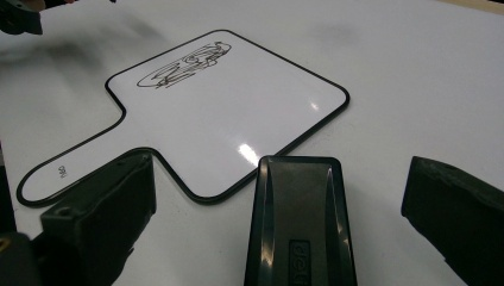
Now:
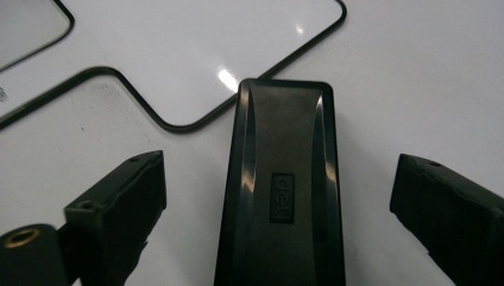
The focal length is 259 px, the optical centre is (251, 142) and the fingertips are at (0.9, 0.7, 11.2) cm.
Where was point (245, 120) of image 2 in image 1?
[264, 192]
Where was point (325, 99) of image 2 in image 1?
[334, 172]
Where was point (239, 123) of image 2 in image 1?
[259, 194]
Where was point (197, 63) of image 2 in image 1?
[223, 143]
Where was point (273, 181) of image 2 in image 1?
[290, 247]
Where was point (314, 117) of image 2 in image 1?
[325, 188]
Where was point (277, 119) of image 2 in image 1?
[292, 191]
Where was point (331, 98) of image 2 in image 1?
[339, 170]
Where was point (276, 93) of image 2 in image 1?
[290, 168]
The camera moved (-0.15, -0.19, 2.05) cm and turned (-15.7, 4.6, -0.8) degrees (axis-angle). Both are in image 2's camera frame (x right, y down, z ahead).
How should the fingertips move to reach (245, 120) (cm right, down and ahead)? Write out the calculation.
In image 1: (264, 192)
Lens distortion: small
Corrected for the turn = (264, 192) rotated by (15.7, -4.6, 0.8) degrees = (243, 120)
Shift in x = 243 - 245 = -2 px, too small to triangulate
Depth by eye ≈ 12.2 cm
Right of the camera = (x - centre x) × depth / focal length = (245 - 251) × 12.2 / 259 = -0.3 cm
Down from the camera = (y - centre y) × depth / focal length = (120 - 142) × 12.2 / 259 = -1.0 cm
From the fingertips = (right, down, depth) - fingertips = (-0.3, -1.0, 12.2) - (0.9, 0.7, 11.2) = (-1.2, -1.7, 1.0) cm
Between the fingers? maybe
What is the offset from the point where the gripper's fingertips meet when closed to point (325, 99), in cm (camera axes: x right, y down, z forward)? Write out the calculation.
In image 1: (334, 172)
Lens distortion: small
Corrected for the turn = (334, 172) rotated by (15.7, -4.6, 0.8) degrees = (312, 102)
Shift in x = 312 - 325 = -13 px
Pixels from centre = 312 - 251 = 61 px
Depth = (focal length × move right - pixels from centre × move ahead) / shift = (259 × (-0.15) - 61 × 2.05) / (-13) = (-38.85 - 125.05) / (-13) = -163.9 / (-13) = 12.6 cm
Right of the camera = (x - centre x) × depth / focal length = (325 - 251) × 12.6 / 259 = 3.6 cm
Down from the camera = (y - centre y) × depth / focal length = (99 - 142) × 12.6 / 259 = -2.1 cm
From the fingertips = (right, down, depth) - fingertips = (3.6, -2.1, 12.6) - (0.9, 0.7, 11.2) = (2.7, -2.8, 1.4) cm
Between the fingers? no
